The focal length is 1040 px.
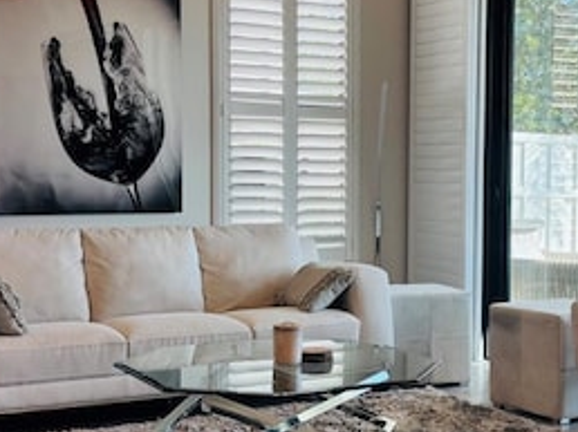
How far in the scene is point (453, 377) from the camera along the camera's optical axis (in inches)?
221

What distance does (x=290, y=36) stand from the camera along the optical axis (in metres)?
6.33

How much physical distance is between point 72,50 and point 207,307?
158 centimetres

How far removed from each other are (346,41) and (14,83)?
202cm

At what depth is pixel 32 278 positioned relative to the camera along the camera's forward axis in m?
5.05

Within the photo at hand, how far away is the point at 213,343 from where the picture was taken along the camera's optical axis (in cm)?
458

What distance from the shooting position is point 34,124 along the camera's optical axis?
224 inches

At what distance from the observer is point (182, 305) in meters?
5.35

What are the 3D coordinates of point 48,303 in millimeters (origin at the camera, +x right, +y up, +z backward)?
(-1123, -412, -5060)

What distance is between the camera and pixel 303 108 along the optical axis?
638 cm

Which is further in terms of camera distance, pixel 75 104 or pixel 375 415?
pixel 75 104

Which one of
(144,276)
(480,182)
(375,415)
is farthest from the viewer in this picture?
(480,182)

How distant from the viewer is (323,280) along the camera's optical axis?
5.24 metres

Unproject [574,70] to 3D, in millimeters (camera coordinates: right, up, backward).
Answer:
(1600, 818, -5721)

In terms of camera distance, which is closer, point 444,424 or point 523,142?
point 444,424

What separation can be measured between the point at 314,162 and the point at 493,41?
133 cm

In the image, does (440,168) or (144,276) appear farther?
(440,168)

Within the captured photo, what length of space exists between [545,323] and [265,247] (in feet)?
5.36

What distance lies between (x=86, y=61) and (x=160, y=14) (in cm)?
50

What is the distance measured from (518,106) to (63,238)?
2.74 meters

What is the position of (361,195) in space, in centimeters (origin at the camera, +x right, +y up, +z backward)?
(46, 13, -659)

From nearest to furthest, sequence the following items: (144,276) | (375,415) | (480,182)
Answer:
(375,415) → (144,276) → (480,182)

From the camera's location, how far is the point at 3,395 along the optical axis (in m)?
4.50
